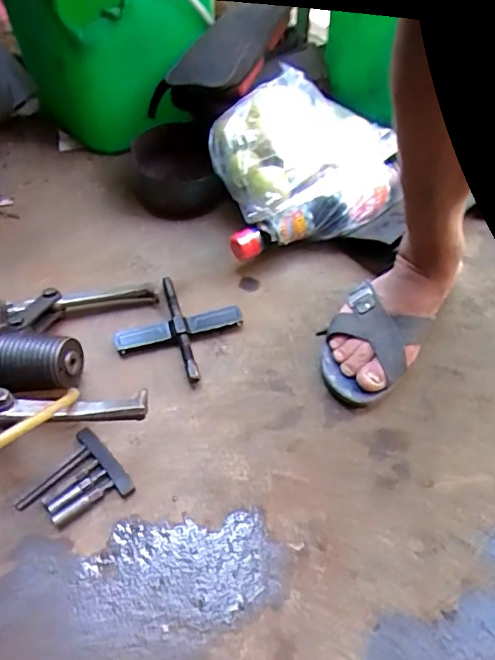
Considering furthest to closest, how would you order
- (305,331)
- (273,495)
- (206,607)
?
(305,331) → (273,495) → (206,607)

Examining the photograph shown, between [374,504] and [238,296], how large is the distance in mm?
269

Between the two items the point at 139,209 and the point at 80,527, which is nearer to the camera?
the point at 80,527

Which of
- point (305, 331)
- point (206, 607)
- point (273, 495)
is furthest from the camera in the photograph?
point (305, 331)

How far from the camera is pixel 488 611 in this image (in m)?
0.415

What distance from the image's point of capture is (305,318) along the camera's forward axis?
571mm

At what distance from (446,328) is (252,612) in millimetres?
352

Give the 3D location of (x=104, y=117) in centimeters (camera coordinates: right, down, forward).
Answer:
(-19.1, -28.3, 66.2)

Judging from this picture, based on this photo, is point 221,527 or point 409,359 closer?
point 221,527

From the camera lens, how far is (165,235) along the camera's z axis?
623 millimetres

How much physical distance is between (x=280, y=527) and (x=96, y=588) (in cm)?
16.6

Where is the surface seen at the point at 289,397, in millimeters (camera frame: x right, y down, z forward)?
(44, 70, 518)

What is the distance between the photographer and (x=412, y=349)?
51.3cm

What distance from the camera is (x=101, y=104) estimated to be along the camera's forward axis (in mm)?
615

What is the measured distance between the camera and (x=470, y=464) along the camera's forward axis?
480mm

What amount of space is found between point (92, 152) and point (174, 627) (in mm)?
558

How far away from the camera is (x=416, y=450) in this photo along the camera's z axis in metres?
0.487

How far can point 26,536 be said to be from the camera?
1.443 ft

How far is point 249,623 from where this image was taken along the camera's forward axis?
0.412m

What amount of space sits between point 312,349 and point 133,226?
0.272 meters

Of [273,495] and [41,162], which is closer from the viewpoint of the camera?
[273,495]

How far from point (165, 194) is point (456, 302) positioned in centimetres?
37.9

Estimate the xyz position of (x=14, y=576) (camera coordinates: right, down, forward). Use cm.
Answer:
(-19.8, 21.0, 42.4)
